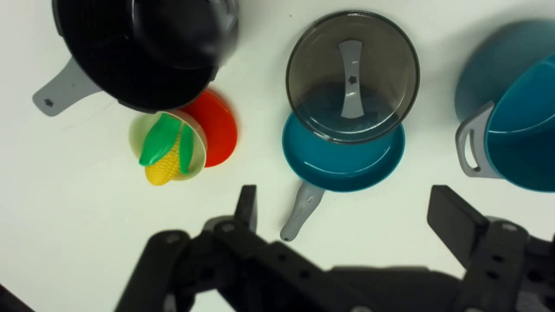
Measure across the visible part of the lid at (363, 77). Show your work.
Physical span ≈ 11.4 cm
Edge pixels: (286, 77), (419, 77)
Span in pixels = 419 - 286 = 133 px
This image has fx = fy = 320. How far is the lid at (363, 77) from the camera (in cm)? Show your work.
Distance from the camera = focal length · physical span / span in pixels = 320 · 11.4 / 133 = 27.4 cm
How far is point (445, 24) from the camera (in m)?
0.26
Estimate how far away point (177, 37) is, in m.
0.30
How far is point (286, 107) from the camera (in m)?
0.32
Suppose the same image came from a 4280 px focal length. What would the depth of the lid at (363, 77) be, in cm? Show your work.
Distance from the camera = focal length · physical span / span in pixels = 4280 · 11.4 / 133 = 366.9 cm
